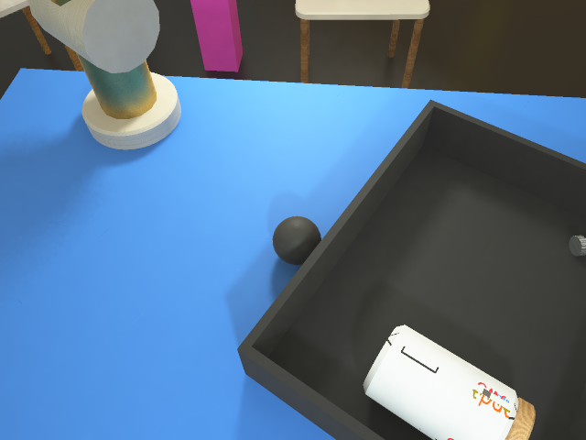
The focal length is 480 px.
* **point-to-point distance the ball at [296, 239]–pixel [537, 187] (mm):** 321
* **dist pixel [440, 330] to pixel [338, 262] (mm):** 136
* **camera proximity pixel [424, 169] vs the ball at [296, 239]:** ball at [296, 239]
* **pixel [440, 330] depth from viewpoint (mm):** 521
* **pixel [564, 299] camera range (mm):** 539
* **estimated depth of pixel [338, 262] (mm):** 571
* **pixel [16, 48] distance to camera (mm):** 2237
